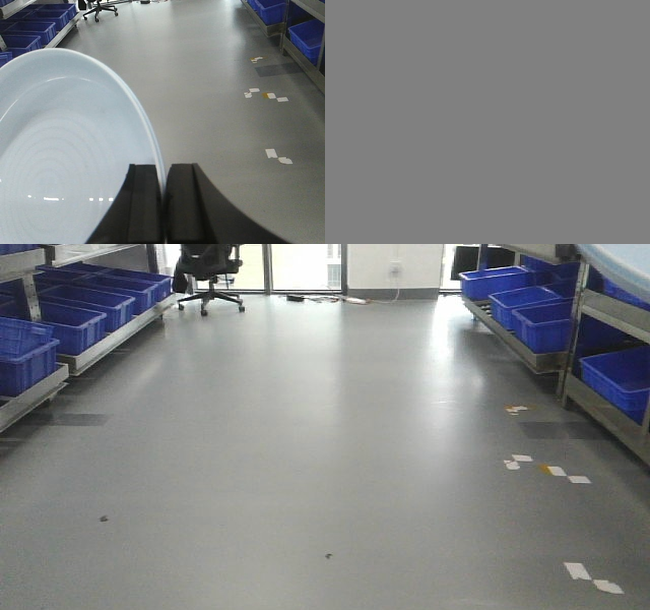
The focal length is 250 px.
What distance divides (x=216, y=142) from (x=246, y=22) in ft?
6.670

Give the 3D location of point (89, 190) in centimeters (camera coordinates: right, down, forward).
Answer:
(-4.6, 5.0, 16.5)

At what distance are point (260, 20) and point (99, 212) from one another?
2.613 meters

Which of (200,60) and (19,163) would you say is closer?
(19,163)

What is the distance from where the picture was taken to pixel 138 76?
2.381m

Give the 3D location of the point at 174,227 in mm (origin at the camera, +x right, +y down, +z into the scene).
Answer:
(4, 36, 82)

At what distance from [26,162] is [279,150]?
1.434 metres

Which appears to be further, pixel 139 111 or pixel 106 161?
pixel 106 161

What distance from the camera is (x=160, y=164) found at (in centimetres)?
11.2

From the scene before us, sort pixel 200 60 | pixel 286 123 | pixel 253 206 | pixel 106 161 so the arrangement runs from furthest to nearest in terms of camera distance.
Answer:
pixel 200 60
pixel 286 123
pixel 253 206
pixel 106 161

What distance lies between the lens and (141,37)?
3.235 metres

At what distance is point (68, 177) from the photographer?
169 mm

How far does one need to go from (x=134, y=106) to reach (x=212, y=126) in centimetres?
153.9

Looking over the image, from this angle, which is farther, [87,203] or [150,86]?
[150,86]

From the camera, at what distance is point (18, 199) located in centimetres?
17.7

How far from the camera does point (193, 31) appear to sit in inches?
120.53

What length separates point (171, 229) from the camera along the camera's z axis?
0.082 metres

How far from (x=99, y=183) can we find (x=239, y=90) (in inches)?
73.55

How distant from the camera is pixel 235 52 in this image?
7.976 feet

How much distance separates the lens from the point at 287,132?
149.7 cm

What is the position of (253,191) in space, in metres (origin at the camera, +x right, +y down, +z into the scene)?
(0.435, 0.371, 1.230)

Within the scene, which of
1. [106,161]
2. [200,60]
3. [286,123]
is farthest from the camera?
[200,60]

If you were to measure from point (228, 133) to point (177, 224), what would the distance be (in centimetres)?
153.6
